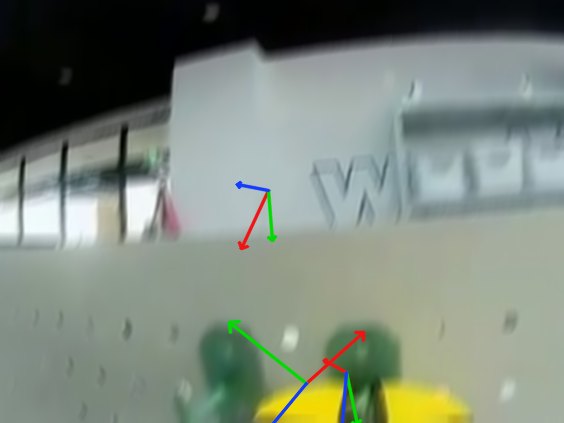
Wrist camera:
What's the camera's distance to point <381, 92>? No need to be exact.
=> Approximately 260 centimeters.
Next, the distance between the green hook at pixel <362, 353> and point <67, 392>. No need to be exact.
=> Approximately 16 centimeters.
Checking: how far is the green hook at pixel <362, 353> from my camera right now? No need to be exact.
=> Approximately 12 centimeters.
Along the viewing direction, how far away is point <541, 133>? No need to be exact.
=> Approximately 214 centimeters.
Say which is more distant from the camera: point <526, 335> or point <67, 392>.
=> Point <67, 392>.
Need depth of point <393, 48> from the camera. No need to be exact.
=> Approximately 259 centimeters.
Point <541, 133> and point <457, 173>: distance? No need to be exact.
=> Approximately 101 centimeters.
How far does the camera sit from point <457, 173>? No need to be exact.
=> Approximately 184 centimeters.
